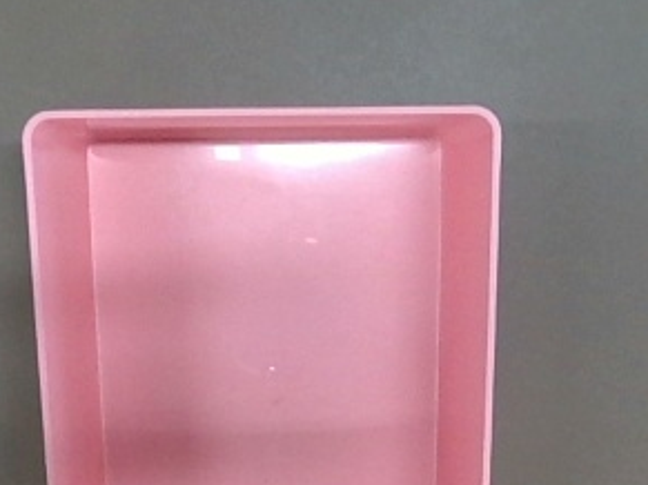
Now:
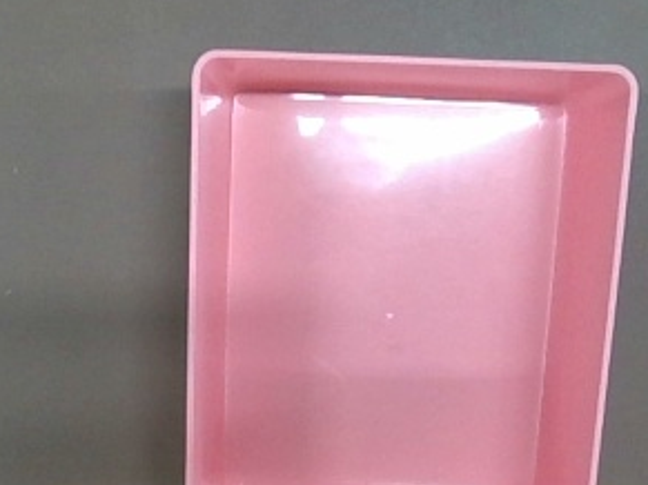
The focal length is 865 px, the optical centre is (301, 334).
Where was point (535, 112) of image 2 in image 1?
[409, 147]
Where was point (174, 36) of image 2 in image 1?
[20, 85]
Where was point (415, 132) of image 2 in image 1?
[284, 174]
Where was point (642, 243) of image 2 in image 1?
[528, 276]
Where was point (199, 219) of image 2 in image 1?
[46, 289]
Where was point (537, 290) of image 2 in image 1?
[424, 331]
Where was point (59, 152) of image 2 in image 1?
out of view
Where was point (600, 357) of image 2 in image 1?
[484, 407]
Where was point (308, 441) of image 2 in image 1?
out of view
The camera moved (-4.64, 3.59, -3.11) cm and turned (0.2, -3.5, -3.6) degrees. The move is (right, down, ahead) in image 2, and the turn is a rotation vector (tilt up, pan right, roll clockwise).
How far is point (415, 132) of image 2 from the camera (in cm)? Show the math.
In image 1: (284, 174)
Lens distortion: small
Without the rotation = (284, 174) rotated by (-0.2, 3.5, 3.6) degrees = (347, 178)
Parallax in x = 347 - 415 = -68 px
Pixels from centre = 347 - 301 = 46 px
Depth = (focal length * move right - pixels from centre * move ahead) / parallax = (865 * (-4.64) - 46 * (-3.11)) / (-68) = (-4013.6 - (-143.06)) / (-68) = -3870.54 / (-68) = 56.9 cm
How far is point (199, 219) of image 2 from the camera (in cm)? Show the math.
In image 1: (46, 289)
Lens distortion: small
Without the rotation = (46, 289) rotated by (-0.2, 3.5, 3.6) degrees = (106, 279)
Parallax in x = 106 - 199 = -93 px
Pixels from centre = 106 - 301 = -195 px
Depth = (focal length * move right - pixels from centre * move ahead) / parallax = (865 * (-4.64) - (-195) * (-3.11)) / (-93) = (-4013.6 - 606.45) / (-93) = -4620.05 / (-93) = 49.7 cm
